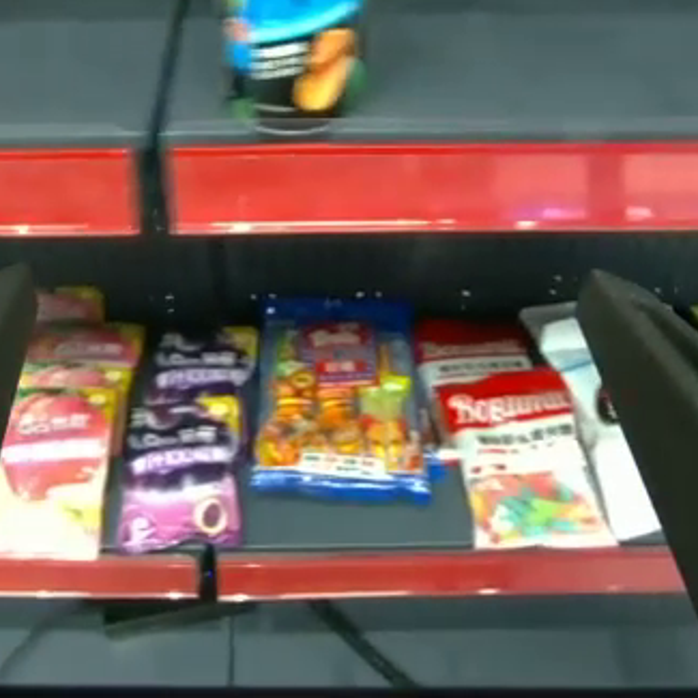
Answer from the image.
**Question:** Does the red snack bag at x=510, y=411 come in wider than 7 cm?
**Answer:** Yes.

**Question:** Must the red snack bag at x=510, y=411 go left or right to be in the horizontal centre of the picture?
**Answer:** left

